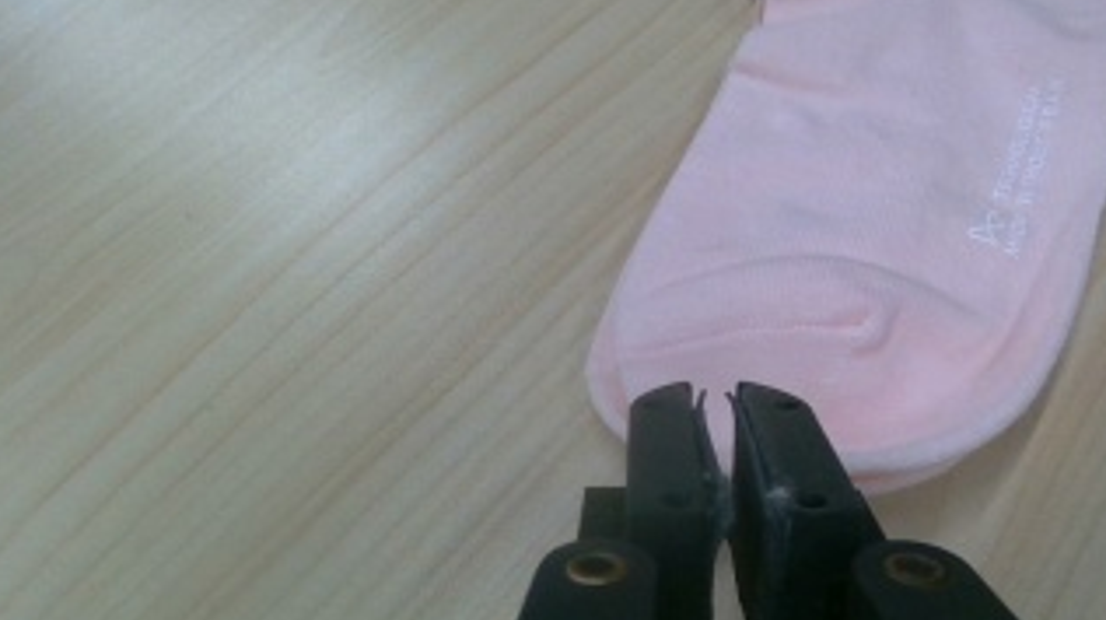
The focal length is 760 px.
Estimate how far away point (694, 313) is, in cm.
14.1
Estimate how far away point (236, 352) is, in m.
0.161
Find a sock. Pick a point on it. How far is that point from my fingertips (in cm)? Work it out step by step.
Where the fingertips would meet: at (705, 450), depth: about 11.4 cm
Sock: at (855, 274), depth: about 13.7 cm
Forward = object depth - fingertip depth = 13.7 - 11.4 = 2.3 cm
Right of the fingertips: about 2.9 cm
Down from the fingertips: about -3.0 cm
Distance = sqrt(forward^2 + right^2 + down^2) = sqrt(2.3^2 + 2.9^2 + (-3.0)^2) = 4.8 cm
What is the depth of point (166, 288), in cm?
17.1
